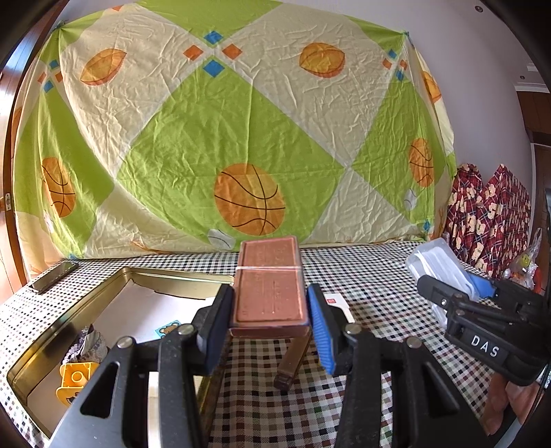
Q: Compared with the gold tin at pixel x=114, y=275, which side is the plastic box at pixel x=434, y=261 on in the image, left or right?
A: right
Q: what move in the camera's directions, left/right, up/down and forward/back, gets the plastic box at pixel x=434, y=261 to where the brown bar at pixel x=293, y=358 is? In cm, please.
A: 12.7 left, 9.2 down and 2.6 forward
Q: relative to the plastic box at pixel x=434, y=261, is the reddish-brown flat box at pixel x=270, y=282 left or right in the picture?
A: left
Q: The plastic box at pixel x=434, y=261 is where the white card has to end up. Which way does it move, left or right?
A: right
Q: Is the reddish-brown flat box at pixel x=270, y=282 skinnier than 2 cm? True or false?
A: False
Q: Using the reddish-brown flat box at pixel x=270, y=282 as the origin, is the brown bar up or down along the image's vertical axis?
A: down
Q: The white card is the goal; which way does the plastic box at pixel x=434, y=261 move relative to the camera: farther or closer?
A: farther
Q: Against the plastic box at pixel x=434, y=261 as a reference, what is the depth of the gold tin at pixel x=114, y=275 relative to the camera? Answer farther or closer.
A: farther
